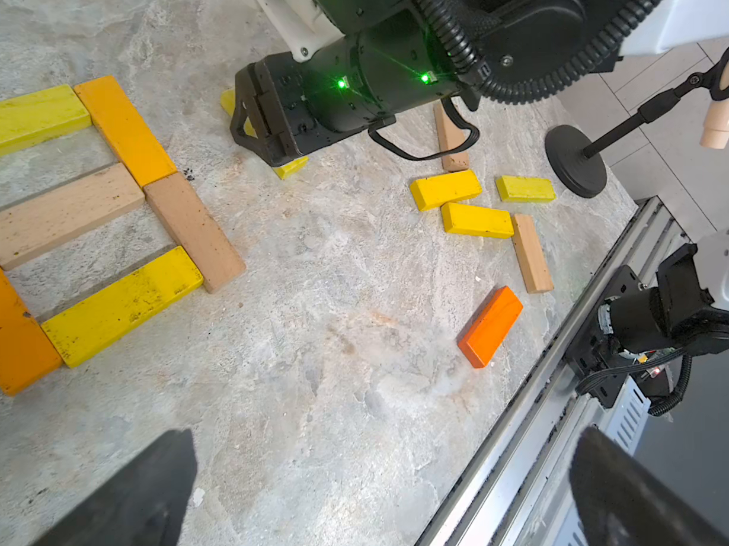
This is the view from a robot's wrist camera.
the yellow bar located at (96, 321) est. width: 3.0 centimetres
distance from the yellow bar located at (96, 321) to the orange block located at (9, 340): 4.1 centimetres
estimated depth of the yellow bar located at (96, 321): 24.6 centimetres
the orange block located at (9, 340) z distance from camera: 22.5 centimetres
